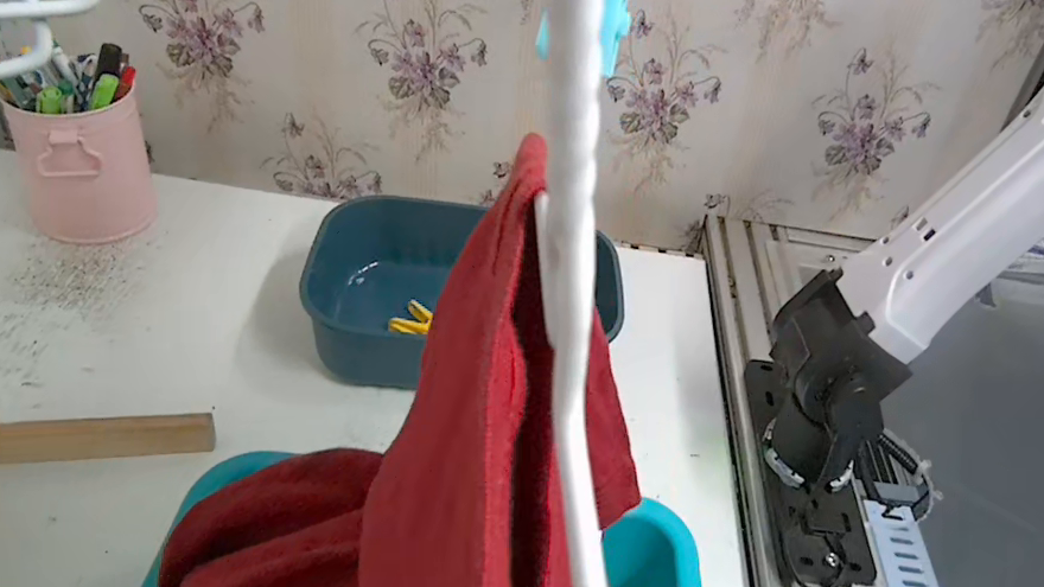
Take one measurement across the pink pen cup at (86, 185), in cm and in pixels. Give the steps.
Real size: about 10.5 cm
Endpoints: (72, 114), (98, 242)
Size in pixels = sqrt((98 - 72)^2 + (242 - 114)^2) = 131 px
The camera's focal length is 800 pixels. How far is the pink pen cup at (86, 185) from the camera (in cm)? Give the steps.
Depth = focal length * real size / size in pixels = 800 * 10.5 / 131 = 64.1 cm
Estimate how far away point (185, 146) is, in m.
0.832
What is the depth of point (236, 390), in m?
0.587
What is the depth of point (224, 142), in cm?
83.0
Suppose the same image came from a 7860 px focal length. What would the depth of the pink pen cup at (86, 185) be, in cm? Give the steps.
Depth = focal length * real size / size in pixels = 7860 * 10.5 / 131 = 630.0 cm
